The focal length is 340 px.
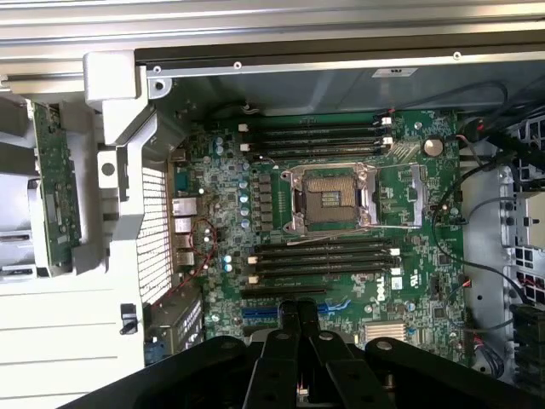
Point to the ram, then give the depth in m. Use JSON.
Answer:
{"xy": [56, 196], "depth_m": 0.315}

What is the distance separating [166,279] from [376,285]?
0.217m

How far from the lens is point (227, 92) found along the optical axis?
27.7cm

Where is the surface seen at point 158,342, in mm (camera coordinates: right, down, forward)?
(-84, 99, 246)

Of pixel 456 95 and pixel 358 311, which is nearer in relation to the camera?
pixel 456 95

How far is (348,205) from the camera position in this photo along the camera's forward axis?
356mm

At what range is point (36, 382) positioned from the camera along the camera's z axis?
0.379 m

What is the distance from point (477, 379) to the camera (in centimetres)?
8.4

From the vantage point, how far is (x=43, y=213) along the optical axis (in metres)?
0.296

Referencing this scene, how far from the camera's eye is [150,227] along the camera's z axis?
274 millimetres

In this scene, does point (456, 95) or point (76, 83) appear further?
point (76, 83)

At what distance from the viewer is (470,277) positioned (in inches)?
14.21

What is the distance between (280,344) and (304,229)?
0.840ft

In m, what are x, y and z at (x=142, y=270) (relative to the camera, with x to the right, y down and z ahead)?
(-0.095, 0.046, 0.246)

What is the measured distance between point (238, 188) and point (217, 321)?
14.5 cm

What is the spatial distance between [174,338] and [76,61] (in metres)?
0.324

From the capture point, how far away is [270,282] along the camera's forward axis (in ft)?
1.178

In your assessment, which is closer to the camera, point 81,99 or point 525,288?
point 525,288
